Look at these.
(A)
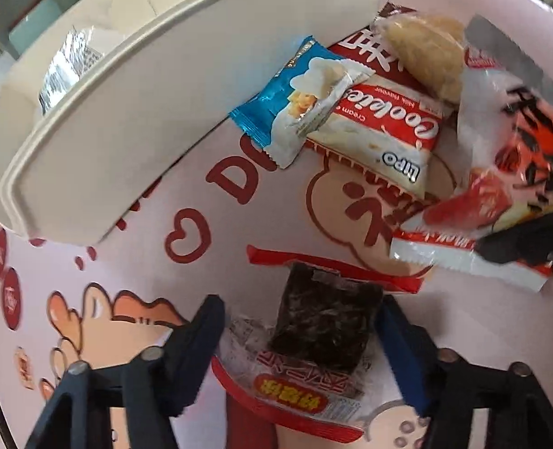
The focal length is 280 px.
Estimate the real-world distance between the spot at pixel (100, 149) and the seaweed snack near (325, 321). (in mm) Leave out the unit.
128
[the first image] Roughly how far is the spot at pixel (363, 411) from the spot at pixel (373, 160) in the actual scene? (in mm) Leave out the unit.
123
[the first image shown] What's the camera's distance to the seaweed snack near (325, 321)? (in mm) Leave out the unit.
103
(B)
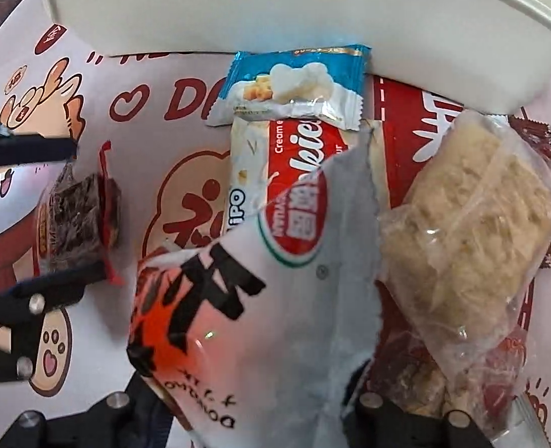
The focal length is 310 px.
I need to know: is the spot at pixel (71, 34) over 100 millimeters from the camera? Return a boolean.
True
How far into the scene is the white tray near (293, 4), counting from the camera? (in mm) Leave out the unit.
118
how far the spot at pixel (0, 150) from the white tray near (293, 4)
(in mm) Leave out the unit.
160
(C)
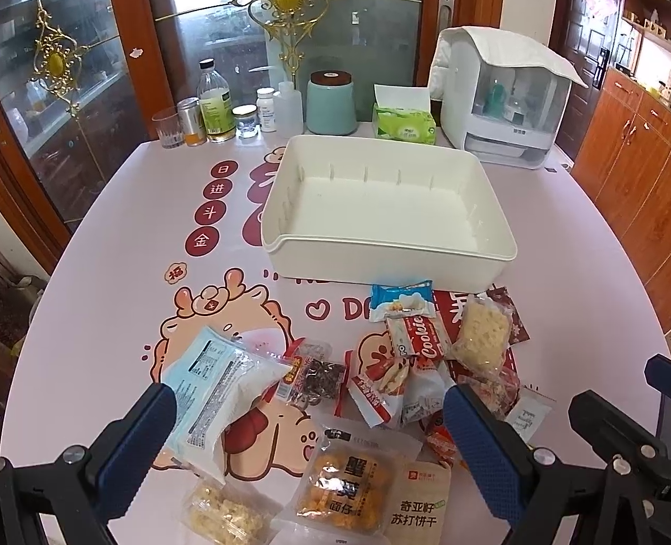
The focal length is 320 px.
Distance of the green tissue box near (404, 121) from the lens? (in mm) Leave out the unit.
626
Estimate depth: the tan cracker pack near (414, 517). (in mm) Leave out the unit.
235
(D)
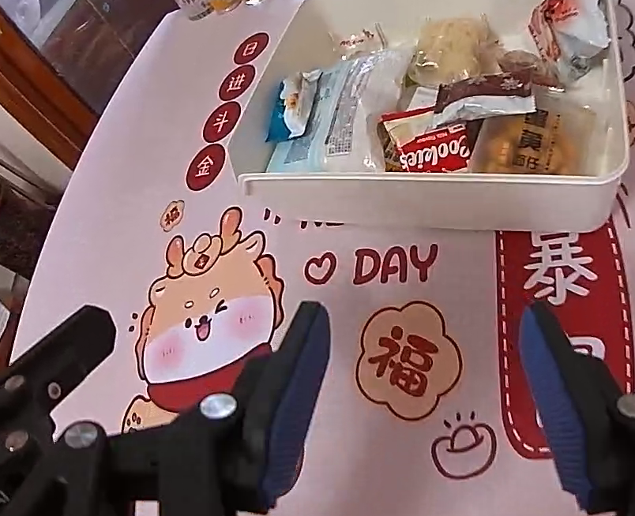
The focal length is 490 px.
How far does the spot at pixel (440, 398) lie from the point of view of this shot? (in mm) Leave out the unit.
325
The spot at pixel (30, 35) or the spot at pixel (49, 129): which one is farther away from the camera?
spot at pixel (49, 129)
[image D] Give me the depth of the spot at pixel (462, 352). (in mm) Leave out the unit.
332
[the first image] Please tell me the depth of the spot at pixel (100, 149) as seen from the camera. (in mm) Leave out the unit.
109
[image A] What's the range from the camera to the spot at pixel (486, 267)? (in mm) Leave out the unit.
104
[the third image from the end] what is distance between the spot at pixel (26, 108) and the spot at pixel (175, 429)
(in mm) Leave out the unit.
289
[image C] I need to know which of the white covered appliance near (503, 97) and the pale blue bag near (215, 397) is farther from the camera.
white covered appliance
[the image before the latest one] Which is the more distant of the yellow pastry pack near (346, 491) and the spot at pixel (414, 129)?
spot at pixel (414, 129)
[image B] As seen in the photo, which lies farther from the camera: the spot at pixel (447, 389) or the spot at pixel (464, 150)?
spot at pixel (464, 150)
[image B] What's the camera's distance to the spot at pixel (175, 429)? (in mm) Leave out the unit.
118
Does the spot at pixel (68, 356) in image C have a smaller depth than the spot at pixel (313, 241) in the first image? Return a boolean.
False
